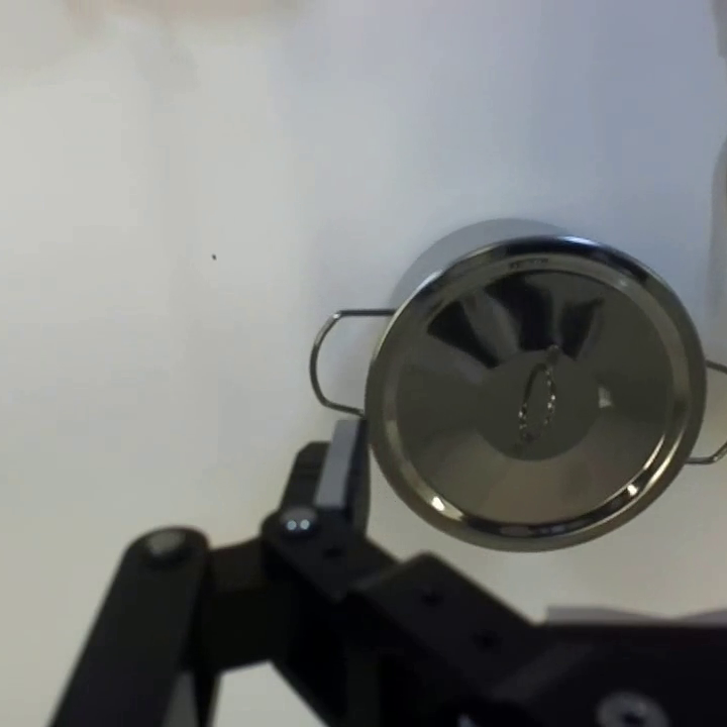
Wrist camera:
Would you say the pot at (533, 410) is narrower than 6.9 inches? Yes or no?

yes

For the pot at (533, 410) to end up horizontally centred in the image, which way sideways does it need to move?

left

